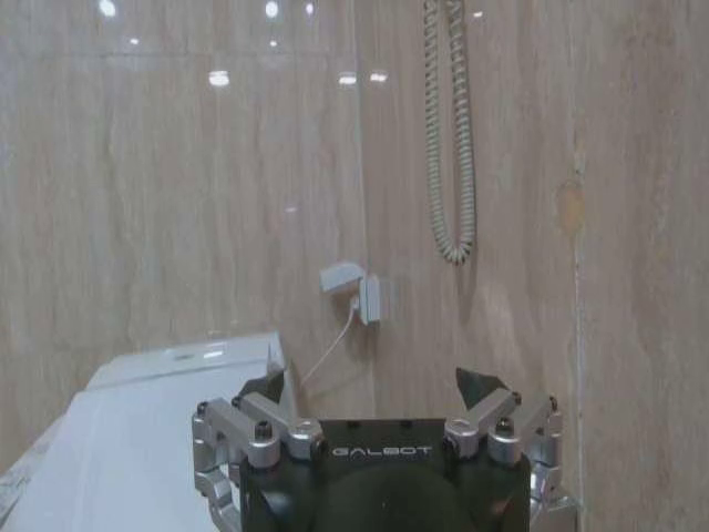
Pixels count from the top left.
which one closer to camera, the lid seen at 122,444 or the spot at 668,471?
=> spot at 668,471
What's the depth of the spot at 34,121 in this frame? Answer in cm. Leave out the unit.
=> 92.5
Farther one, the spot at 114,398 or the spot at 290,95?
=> spot at 290,95
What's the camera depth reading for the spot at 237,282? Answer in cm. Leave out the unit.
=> 100.2
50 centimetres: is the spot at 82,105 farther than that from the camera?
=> Yes.
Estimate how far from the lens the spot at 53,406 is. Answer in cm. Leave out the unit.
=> 91.9
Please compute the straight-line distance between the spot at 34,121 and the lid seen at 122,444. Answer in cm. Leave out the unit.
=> 72.8
